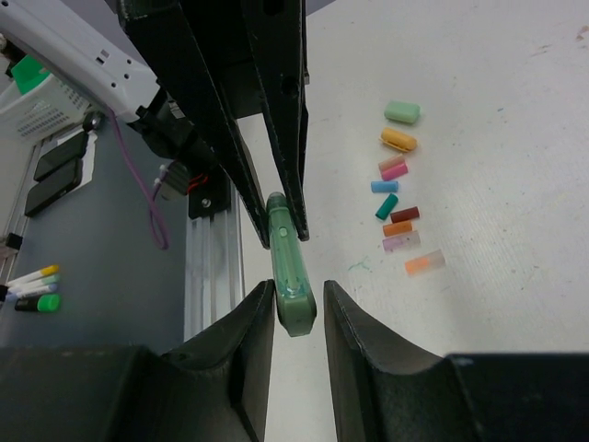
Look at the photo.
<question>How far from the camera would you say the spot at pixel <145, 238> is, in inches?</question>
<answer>Its depth is about 22.1 in.</answer>
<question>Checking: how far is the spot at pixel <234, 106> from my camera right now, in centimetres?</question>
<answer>Estimated at 18.7 cm.</answer>
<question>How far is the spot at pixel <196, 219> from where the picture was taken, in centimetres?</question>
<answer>Looks like 53.5 cm.</answer>
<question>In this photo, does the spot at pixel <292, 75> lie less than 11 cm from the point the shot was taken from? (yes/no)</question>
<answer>no</answer>
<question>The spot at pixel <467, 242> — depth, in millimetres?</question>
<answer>Estimated at 363 mm.</answer>
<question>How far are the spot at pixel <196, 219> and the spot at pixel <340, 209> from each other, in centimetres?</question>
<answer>It comes to 22.3 cm.</answer>
